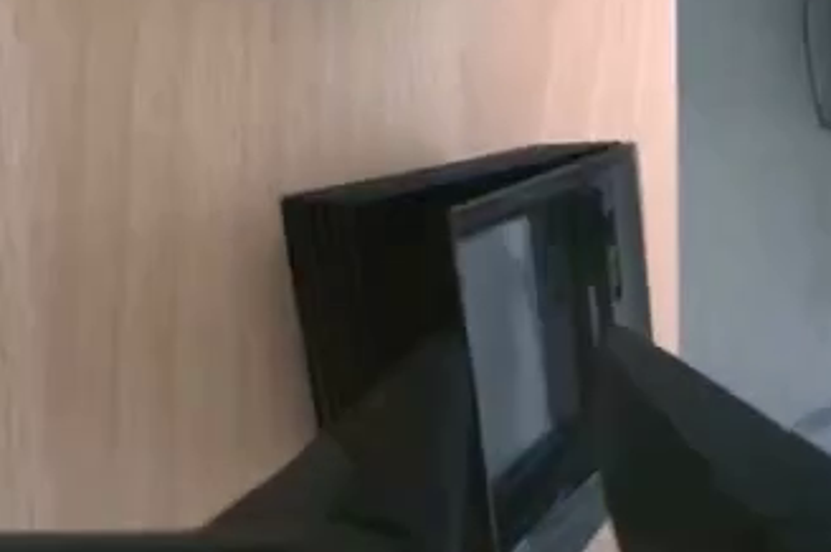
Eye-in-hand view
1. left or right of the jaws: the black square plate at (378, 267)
I'd say left.
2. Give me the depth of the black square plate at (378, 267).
About 0.126m.
